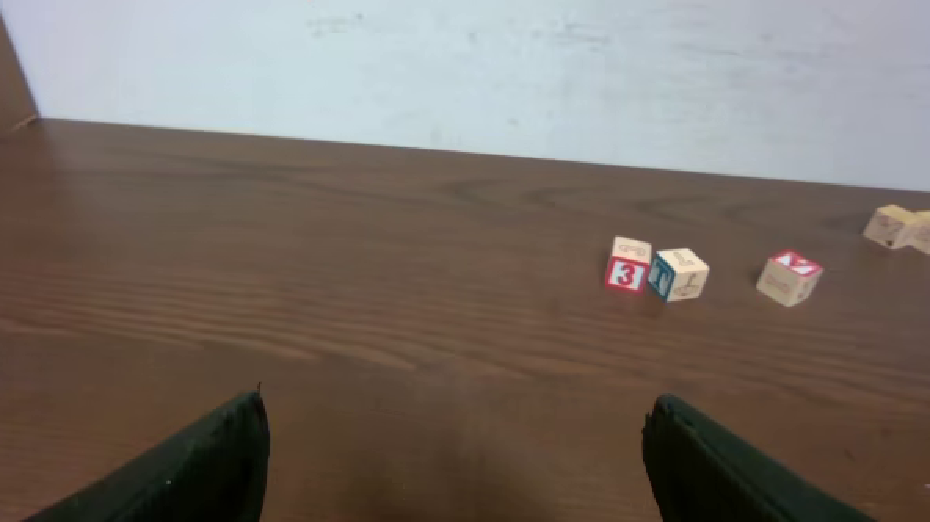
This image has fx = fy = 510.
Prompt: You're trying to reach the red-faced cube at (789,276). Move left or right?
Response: Right

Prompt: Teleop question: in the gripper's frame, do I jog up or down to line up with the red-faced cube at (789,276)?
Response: Down

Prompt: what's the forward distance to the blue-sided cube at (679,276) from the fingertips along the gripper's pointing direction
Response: 10.1 inches

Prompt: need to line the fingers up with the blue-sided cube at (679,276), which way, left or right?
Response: Right

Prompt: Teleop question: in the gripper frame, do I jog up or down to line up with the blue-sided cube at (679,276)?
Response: Down

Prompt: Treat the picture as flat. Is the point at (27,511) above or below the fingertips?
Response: Below

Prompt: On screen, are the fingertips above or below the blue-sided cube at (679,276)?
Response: Below

